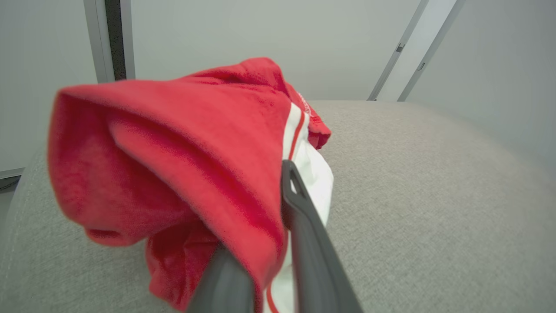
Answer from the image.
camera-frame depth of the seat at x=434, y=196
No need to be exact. 0.25 metres
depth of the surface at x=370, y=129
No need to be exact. 0.36 metres
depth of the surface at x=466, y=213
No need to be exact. 0.24 metres
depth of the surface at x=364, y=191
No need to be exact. 0.22 metres
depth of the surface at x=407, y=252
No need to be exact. 0.18 metres
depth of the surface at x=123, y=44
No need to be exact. 0.43 metres
